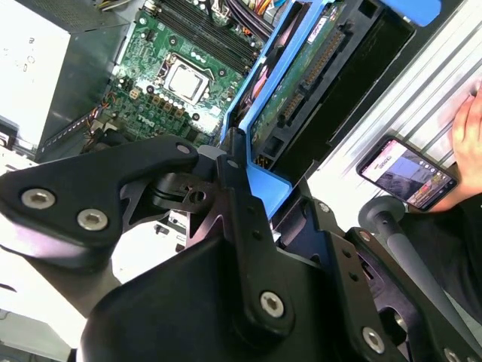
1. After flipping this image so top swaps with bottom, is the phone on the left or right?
right
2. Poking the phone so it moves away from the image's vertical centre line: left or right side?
left
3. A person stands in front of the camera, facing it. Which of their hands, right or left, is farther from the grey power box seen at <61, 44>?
left
